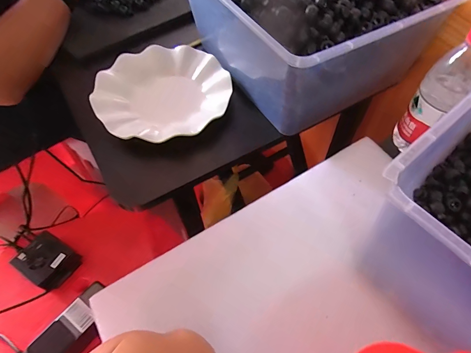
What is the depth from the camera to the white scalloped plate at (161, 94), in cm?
44.2
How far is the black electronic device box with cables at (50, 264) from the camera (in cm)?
54.8
